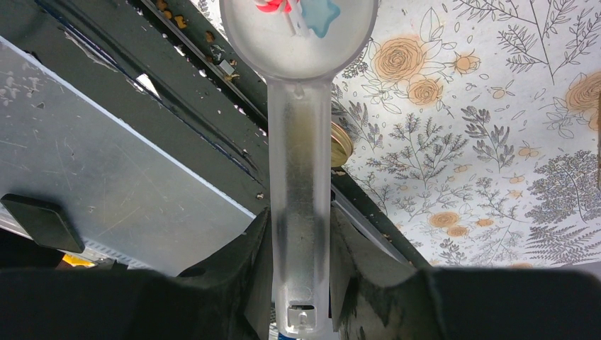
Operator: distance camera the surface at 247,256
Robot: 84mm.
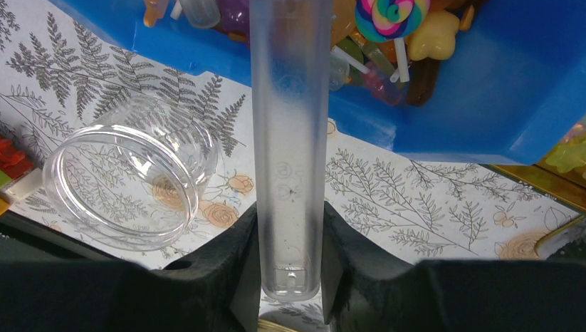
Operator: distance camera the surface at 139,249
Robot: 291mm.
